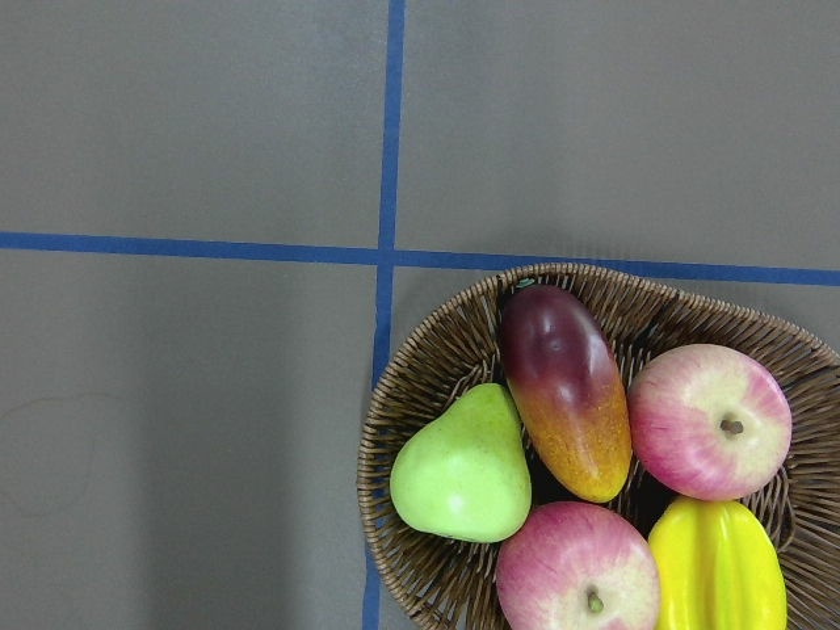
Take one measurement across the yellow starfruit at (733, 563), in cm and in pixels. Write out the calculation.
Actual size ≈ 6.5 cm
Edges: (656, 563), (778, 563)
Size in the image = 778 - 656 = 122 px
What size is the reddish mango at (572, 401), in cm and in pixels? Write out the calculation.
Actual size ≈ 12.1 cm
Edges: (527, 288), (611, 498)
Size in the image = √((611 - 527)² + (498 - 288)²) = 226 px
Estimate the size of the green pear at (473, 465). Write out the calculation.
Actual size ≈ 7.2 cm
Edges: (391, 479), (524, 457)
Size in the image = √((524 - 391)² + (479 - 457)²) = 135 px
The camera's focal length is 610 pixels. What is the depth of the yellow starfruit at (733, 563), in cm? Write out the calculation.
Depth = focal length · actual size / size in the image = 610 · 6.5 / 122 = 32.5 cm
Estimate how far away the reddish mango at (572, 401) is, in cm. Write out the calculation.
Depth = focal length · actual size / size in the image = 610 · 12.1 / 226 = 32.7 cm
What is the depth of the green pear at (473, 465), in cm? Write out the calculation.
Depth = focal length · actual size / size in the image = 610 · 7.2 / 135 = 32.5 cm
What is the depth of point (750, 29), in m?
0.40
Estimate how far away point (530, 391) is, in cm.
31.5
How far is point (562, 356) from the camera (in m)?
0.31
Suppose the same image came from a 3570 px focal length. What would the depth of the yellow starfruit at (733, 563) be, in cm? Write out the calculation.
Depth = focal length · actual size / size in the image = 3570 · 6.5 / 122 = 190.2 cm
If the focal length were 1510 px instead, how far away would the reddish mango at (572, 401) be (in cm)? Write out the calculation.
Depth = focal length · actual size / size in the image = 1510 · 12.1 / 226 = 80.8 cm
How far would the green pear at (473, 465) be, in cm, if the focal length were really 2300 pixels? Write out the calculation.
Depth = focal length · actual size / size in the image = 2300 · 7.2 / 135 = 122.7 cm
